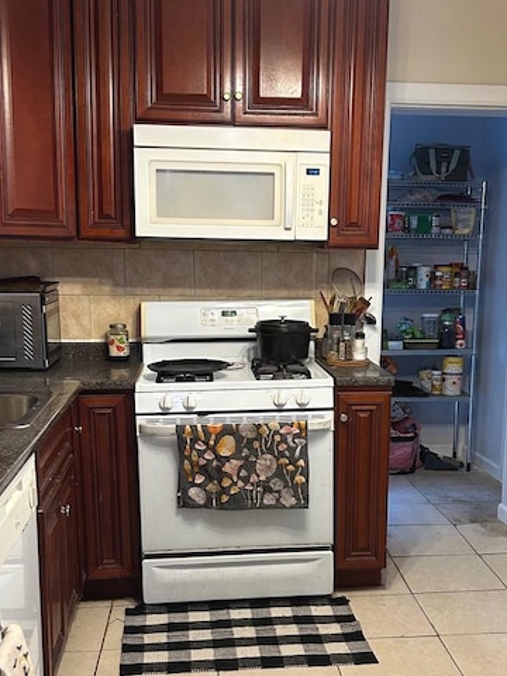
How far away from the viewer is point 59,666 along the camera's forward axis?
2741 millimetres

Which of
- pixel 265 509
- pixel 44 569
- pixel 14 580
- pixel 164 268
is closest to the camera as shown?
pixel 14 580

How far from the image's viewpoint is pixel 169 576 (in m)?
3.16

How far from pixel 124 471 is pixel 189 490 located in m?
0.27

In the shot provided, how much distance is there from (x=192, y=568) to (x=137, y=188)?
1449 mm

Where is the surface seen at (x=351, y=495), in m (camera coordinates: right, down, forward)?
(0.38, 0.61, 3.25)

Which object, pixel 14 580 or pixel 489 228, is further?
pixel 489 228

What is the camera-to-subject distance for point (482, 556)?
3713 mm

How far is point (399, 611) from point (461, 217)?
281 centimetres

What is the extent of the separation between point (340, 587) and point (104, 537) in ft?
3.17

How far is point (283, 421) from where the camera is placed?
3.10 meters

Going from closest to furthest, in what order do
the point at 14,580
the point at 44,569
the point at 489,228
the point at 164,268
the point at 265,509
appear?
the point at 14,580, the point at 44,569, the point at 265,509, the point at 164,268, the point at 489,228

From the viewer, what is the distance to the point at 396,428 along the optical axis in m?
5.13

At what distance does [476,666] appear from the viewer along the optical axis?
273 centimetres

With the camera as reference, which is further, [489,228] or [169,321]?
[489,228]

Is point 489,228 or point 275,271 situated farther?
point 489,228

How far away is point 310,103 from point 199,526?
167cm

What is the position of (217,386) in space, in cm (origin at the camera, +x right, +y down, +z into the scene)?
(-13, 18, 309)

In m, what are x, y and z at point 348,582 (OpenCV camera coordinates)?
(0.39, 0.99, 3.35)

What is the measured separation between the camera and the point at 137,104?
131 inches

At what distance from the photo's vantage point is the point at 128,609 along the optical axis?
319 cm

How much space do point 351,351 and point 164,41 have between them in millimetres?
1383

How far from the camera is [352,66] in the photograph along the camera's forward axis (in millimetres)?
3366
